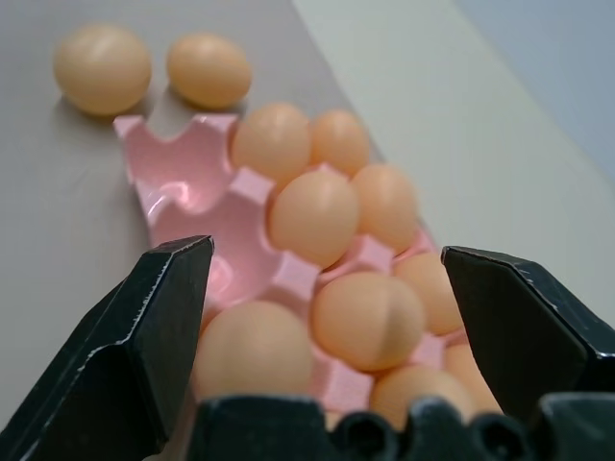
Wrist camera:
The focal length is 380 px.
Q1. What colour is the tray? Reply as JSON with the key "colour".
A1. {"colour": "pink"}

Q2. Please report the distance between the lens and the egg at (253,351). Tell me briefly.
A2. 0.114 m from the camera.

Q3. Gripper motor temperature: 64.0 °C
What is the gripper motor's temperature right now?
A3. The gripper motor is at 64.0 °C.

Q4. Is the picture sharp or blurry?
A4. Somewhat blurry and soft.

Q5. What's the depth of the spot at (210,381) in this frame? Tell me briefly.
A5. Close to 0.115 m.

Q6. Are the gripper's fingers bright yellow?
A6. No, they're black.

